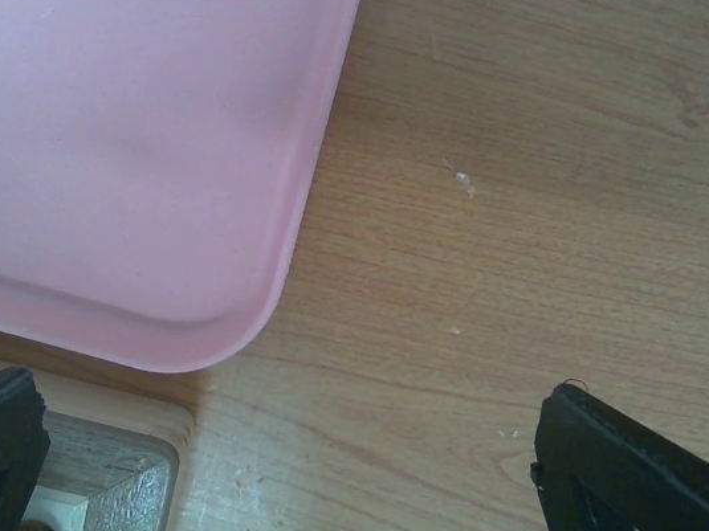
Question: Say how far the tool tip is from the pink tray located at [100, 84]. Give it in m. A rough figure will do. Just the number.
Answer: 0.11

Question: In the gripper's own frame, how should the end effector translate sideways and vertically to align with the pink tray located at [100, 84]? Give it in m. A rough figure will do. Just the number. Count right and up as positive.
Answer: -0.06, 0.04

